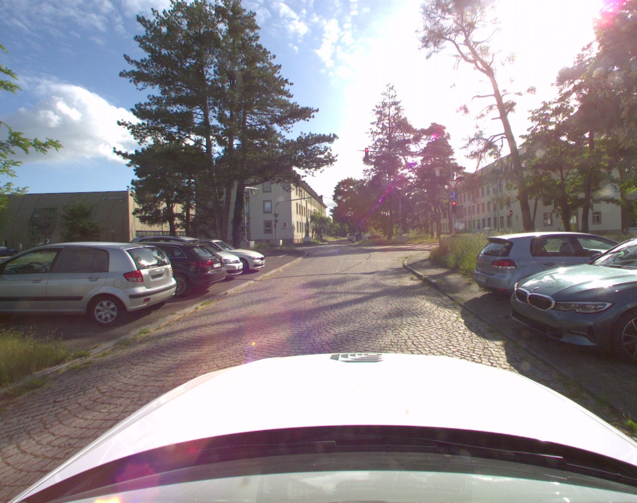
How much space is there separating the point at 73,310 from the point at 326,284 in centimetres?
574

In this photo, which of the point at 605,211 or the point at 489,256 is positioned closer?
the point at 489,256

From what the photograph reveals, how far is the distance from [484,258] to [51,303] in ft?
27.9

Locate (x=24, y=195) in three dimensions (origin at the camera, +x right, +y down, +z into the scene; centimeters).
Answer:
(-874, -172, 1050)

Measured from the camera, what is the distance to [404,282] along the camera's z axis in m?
9.79

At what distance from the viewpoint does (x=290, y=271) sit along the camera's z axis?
1431 centimetres

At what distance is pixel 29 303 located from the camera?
20.8 ft

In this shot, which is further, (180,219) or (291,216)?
(291,216)

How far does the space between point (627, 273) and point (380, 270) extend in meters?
9.63

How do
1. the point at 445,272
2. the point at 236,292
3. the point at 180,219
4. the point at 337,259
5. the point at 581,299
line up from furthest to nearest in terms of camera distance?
the point at 180,219, the point at 337,259, the point at 445,272, the point at 236,292, the point at 581,299

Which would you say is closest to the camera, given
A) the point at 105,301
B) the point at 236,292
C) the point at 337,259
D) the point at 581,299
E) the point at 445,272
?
the point at 581,299

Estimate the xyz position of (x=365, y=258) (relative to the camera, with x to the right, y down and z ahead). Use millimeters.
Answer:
(3010, 406, 19365)

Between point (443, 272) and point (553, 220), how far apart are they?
53.5 m

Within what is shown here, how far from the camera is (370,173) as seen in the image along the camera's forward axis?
50.1 m

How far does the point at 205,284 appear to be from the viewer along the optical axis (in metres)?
9.01

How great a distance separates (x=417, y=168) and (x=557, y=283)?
4068 centimetres

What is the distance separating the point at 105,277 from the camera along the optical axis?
621 centimetres

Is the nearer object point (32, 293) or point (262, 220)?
point (32, 293)

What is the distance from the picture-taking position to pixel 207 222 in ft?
163

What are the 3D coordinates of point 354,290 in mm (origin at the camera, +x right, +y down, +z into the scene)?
(1017, 1029, 8527)

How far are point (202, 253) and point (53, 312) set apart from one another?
341cm

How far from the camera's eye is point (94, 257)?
6333 millimetres

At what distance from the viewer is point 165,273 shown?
7.13 meters
